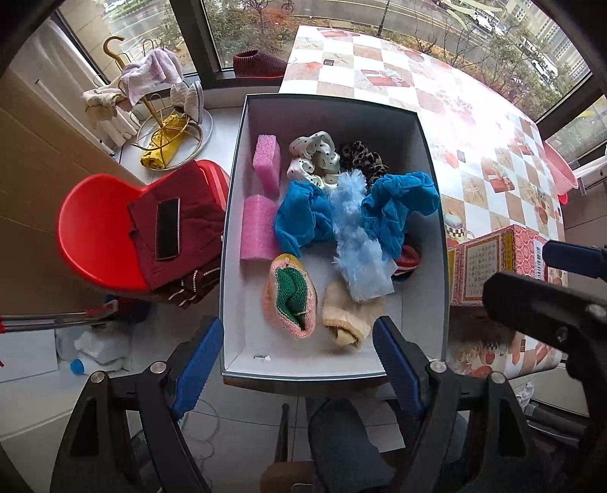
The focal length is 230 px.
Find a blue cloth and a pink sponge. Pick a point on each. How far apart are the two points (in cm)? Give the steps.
Blue cloth: at (395, 195), depth ≈ 18.4 cm
Pink sponge: at (258, 240), depth ≈ 23.4 cm
Gap across the image ≈ 12.9 cm
Depth gap = 23.4 − 18.4 = 5.0 cm
Total distance = √(gap across the image² + depth gap²) = √(12.9² + 5.0²) = 13.8 cm
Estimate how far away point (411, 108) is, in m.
0.329
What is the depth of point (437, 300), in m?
0.200
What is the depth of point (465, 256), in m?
0.222
